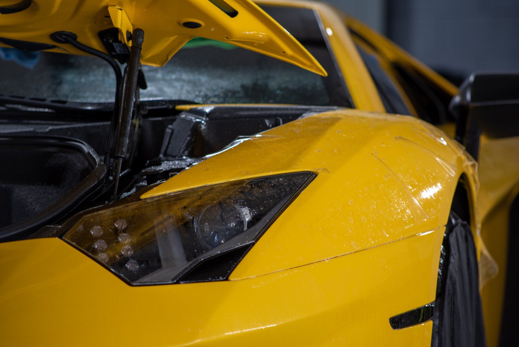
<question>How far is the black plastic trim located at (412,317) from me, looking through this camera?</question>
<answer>1.54m</answer>
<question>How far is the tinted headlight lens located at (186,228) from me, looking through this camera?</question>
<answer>1.47m</answer>
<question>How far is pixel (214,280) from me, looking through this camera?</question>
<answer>1.36m</answer>
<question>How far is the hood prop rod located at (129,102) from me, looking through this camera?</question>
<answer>1.65m</answer>
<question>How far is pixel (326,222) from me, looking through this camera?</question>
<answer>1.46m</answer>
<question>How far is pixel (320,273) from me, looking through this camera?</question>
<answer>1.40m</answer>
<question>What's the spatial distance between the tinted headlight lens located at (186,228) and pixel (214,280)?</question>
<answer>0.16m</answer>
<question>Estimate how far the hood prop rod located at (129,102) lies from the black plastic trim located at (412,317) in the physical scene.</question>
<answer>0.84m</answer>
